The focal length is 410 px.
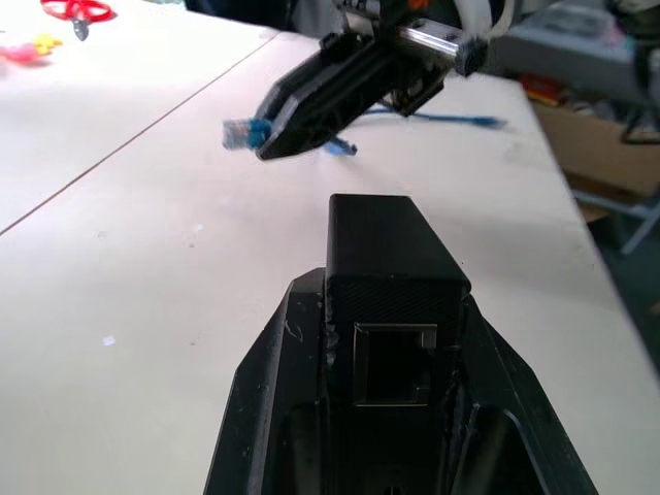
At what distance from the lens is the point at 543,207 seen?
1.201 ft

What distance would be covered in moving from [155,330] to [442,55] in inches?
7.39

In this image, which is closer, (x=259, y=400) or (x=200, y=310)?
(x=259, y=400)

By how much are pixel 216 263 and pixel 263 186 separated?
3.65 inches

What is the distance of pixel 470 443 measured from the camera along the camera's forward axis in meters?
0.064

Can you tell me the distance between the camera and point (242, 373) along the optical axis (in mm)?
68

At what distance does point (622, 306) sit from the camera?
0.287 m

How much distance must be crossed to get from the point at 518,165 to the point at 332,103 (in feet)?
1.022

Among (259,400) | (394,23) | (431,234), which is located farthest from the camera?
(394,23)

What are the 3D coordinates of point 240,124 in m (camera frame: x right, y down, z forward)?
(-0.040, -0.055, 0.179)

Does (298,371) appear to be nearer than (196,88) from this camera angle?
Yes

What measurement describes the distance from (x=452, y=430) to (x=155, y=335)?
17.9 cm

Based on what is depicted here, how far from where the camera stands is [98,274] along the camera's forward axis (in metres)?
0.235

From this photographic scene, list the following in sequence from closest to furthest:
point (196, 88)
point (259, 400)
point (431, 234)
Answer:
point (259, 400)
point (431, 234)
point (196, 88)

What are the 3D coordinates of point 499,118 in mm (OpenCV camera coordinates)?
(207, -163, 502)

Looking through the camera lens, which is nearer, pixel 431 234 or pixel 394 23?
pixel 431 234

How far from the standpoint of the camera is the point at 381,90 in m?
0.185

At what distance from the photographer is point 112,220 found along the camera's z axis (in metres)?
0.272

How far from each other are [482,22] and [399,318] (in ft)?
0.531

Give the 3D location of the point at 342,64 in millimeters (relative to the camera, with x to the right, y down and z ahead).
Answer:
(5, -81, 177)

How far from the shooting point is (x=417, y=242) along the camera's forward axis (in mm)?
80

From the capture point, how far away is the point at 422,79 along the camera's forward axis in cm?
19.1

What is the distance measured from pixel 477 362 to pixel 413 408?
0.54 inches
